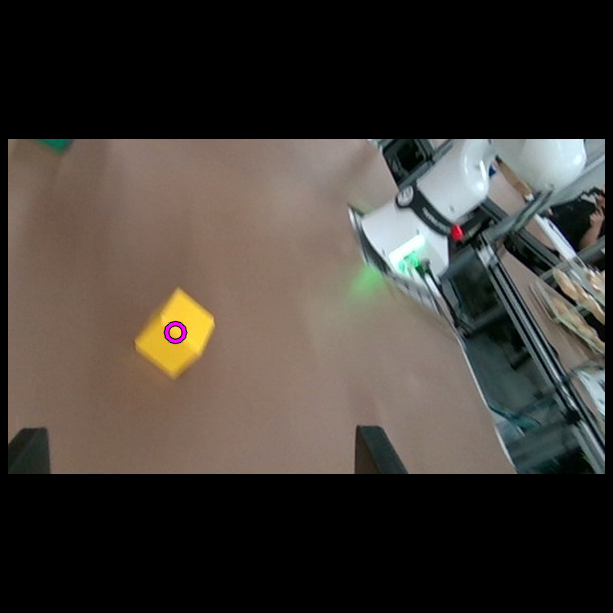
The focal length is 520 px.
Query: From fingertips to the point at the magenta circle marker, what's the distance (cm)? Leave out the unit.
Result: 32
